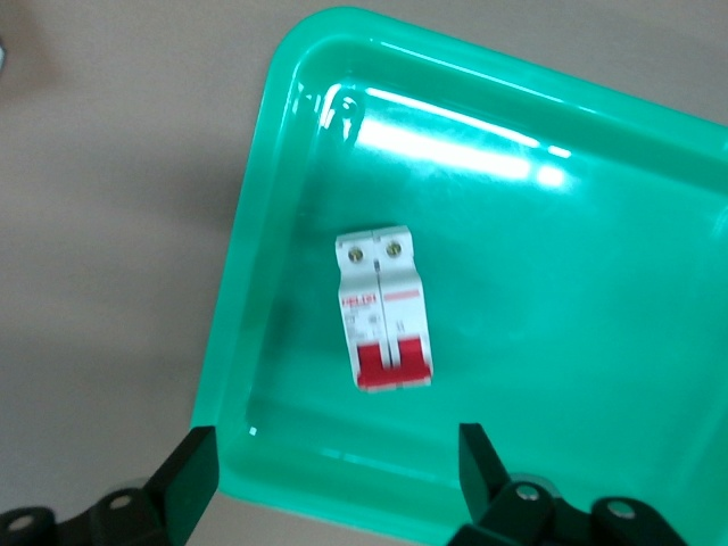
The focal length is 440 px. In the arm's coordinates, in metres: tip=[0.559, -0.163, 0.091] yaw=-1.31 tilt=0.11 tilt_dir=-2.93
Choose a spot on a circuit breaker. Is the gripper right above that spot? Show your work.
Circuit breaker: pixel (386, 306)
Going straight down, the gripper lands at: (347, 341)
Offset right in the picture: about 0.020 m
Offset up in the picture: about 0.040 m
Picture right, in the arm's axes = (cos(yaw), sin(yaw)) = (cos(-1.31), sin(-1.31)) = (0.258, -0.966)
Picture up, in the arm's axes = (-sin(yaw), cos(yaw)) = (0.966, 0.258)
Move = offset right * picture right + offset up * picture up = 0.020 * (0.258, -0.966) + 0.040 * (0.966, 0.258) = (0.044, -0.009) m
New position = tip + move = (0.559, -0.163) + (0.044, -0.009) = (0.603, -0.172) m
Distance to move = sqrt(0.044^2 + (-0.009)^2) = 0.045 m
Lined up (within 0.02 m)? 0.045 >= 0.02, so no
